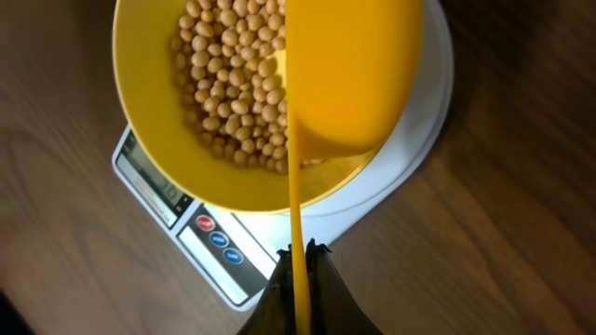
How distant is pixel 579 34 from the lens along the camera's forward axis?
0.139 meters

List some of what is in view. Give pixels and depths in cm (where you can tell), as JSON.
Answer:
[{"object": "yellow measuring spoon", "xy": [349, 74]}, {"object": "yellow bowl", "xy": [141, 122], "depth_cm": 12.9}]

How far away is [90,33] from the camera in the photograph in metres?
0.233

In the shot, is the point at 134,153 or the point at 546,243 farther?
the point at 134,153

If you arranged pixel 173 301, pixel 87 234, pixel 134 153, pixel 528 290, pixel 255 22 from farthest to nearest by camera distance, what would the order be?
1. pixel 87 234
2. pixel 173 301
3. pixel 134 153
4. pixel 528 290
5. pixel 255 22

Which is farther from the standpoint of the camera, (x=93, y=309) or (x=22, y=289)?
(x=22, y=289)

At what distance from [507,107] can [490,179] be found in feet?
0.125

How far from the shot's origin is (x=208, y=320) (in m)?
0.242

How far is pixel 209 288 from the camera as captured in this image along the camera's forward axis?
236 millimetres

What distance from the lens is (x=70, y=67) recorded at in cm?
24.5

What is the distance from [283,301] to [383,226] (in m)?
0.133

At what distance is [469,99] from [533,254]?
90 millimetres

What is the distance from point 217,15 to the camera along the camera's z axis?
0.144 m

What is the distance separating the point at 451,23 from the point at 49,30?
0.981ft

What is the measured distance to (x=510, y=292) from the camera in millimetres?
166

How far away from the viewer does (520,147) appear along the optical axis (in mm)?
154

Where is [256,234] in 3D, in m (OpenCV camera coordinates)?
(-0.024, 0.043, 0.188)

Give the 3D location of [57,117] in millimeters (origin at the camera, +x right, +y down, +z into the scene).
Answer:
(-207, -42, 260)
